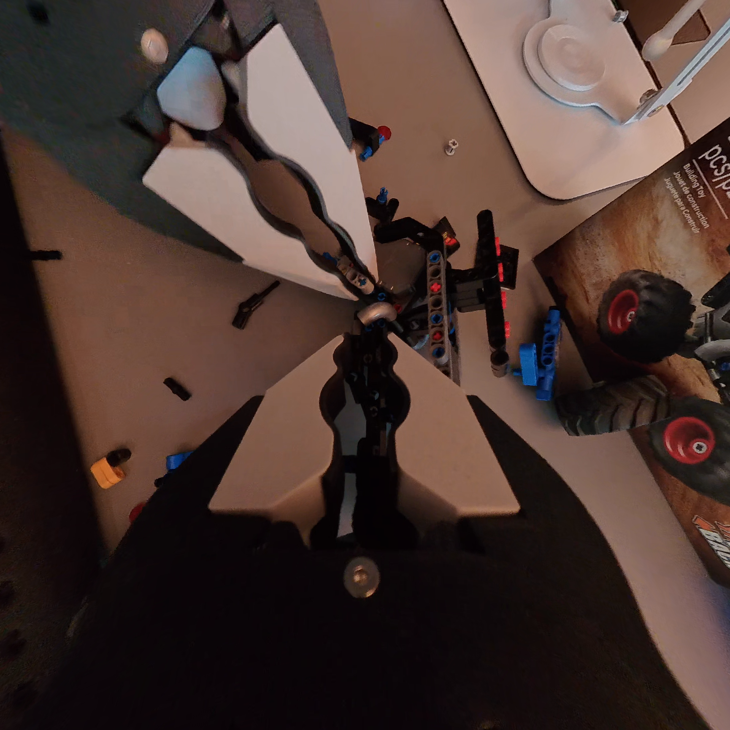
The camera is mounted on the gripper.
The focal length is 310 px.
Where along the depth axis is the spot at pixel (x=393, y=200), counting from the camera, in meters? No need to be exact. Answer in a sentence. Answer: Measured from the camera, the spot at pixel (x=393, y=200) is 0.21 meters away.
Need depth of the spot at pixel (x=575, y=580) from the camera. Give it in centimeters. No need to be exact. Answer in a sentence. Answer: The spot at pixel (x=575, y=580) lies at roughly 5 centimeters from the camera.
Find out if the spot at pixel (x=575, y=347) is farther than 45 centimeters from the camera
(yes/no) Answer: No
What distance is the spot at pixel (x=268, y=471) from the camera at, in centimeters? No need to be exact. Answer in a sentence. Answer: The distance from the camera to the spot at pixel (x=268, y=471) is 7 centimeters.
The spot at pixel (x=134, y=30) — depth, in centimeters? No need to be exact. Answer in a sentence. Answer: The camera sees the spot at pixel (x=134, y=30) at a depth of 8 centimeters.
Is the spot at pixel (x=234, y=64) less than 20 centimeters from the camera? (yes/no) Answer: Yes
